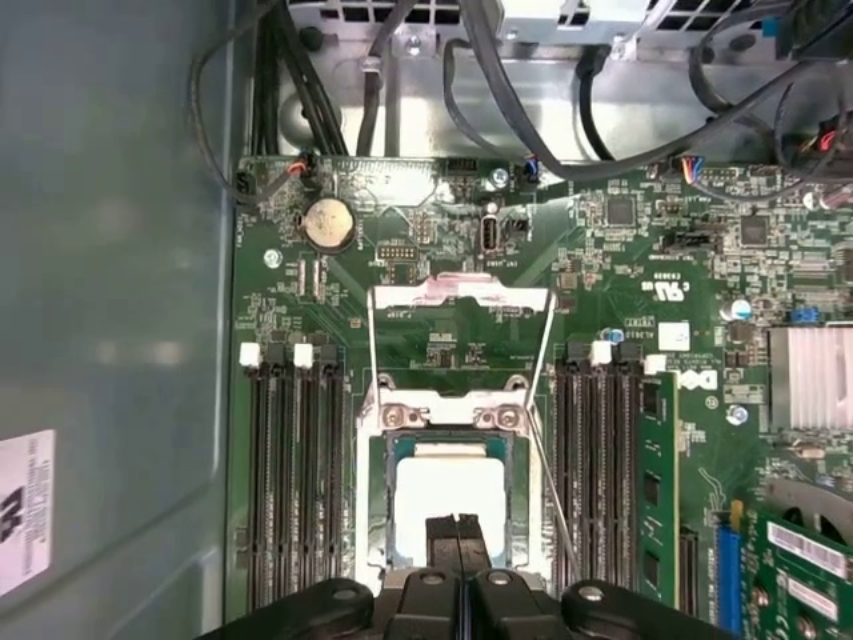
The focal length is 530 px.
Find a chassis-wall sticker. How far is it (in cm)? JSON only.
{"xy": [23, 508], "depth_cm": 10.6}
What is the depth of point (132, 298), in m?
0.146
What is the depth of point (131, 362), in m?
0.146
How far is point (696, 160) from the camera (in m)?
0.207
